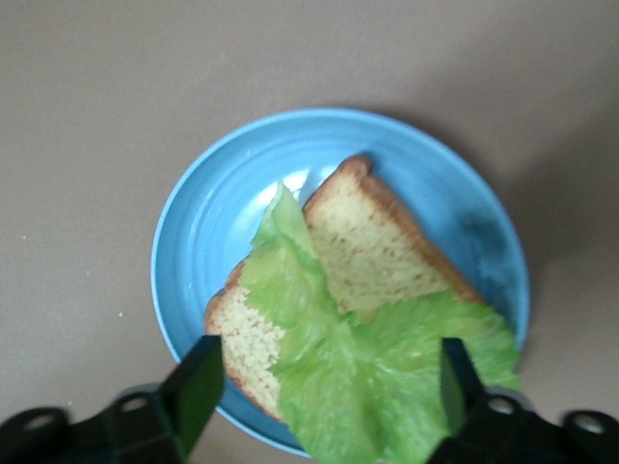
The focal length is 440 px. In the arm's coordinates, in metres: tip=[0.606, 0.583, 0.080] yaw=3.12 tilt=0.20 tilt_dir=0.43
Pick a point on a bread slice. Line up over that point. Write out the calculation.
Bread slice: pixel (374, 249)
Where the gripper would land: (365, 286)
Error right in the picture ≈ 0.005 m
Error up in the picture ≈ 0.020 m
Picture right, in the arm's axes = (cos(yaw), sin(yaw)) = (cos(3.12), sin(3.12)) = (-1.000, 0.022)
Picture up, in the arm's axes = (-sin(yaw), cos(yaw)) = (-0.022, -1.000)
Move = error right × picture right + error up × picture up = 0.005 × (-1.000, 0.022) + 0.020 × (-0.022, -1.000) = (-0.005, -0.020) m
Goal = tip + move = (0.606, 0.583) + (-0.005, -0.020) = (0.601, 0.563) m
Length of the move = √((-0.005)² + (-0.020)²) = 0.021 m
Lined up before moving (within 0.02 m)? 0.021 ≥ 0.02, so no
